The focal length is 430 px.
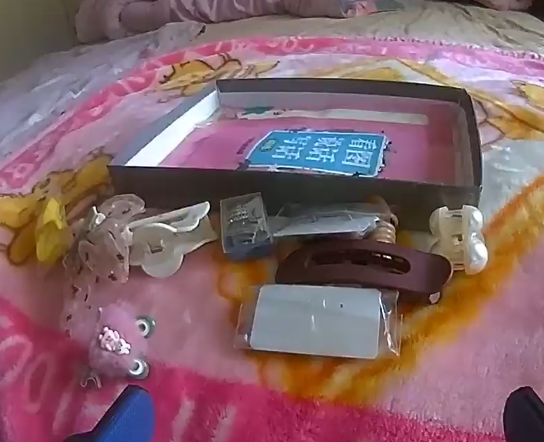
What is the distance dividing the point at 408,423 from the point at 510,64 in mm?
725

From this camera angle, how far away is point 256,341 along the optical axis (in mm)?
228

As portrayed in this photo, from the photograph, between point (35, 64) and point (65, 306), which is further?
point (35, 64)

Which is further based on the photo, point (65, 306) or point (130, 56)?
point (130, 56)

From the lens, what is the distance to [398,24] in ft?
3.520

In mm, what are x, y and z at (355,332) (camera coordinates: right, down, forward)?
(43, 58, 217)

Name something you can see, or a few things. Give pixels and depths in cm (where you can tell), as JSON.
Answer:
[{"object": "pearl clip", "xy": [463, 236], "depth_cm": 24.3}, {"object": "clear packet", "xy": [317, 319]}, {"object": "white clip", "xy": [170, 236], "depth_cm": 28.1}]

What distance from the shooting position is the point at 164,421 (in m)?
0.201

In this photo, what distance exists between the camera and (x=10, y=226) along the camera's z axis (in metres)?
0.361

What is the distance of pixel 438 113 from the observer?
44.3 cm

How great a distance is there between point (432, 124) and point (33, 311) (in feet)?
1.369

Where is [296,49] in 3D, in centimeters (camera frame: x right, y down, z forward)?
(3.8, -33.0, 78.0)

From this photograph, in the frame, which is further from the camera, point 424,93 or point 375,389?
point 424,93

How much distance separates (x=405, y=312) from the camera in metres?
0.235

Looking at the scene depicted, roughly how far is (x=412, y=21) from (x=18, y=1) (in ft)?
7.919

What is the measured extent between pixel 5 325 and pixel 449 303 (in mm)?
299

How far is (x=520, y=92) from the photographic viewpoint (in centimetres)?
52.5

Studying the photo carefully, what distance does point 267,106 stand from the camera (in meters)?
0.513
